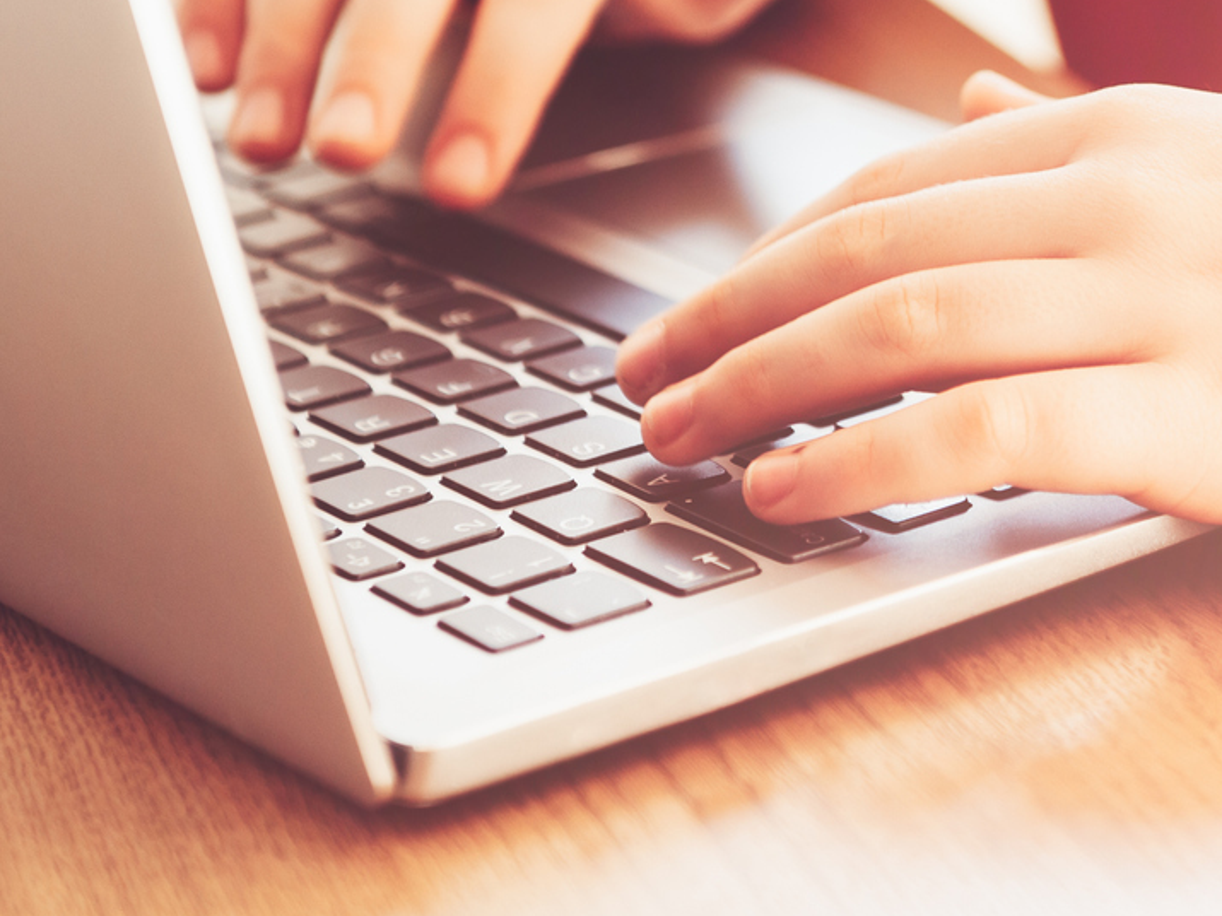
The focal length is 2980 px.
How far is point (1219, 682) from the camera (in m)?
0.49
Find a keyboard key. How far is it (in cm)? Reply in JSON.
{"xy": [764, 530], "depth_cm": 50.5}
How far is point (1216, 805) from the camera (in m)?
0.46
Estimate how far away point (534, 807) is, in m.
0.46
